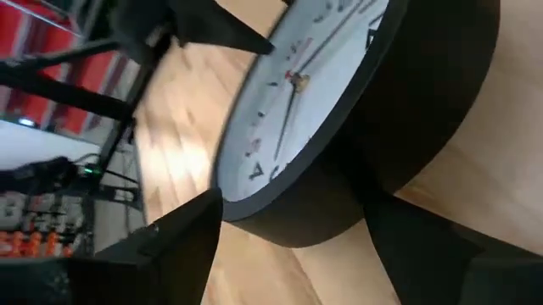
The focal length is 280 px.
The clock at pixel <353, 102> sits 1.8 in from the gripper's fingertips.
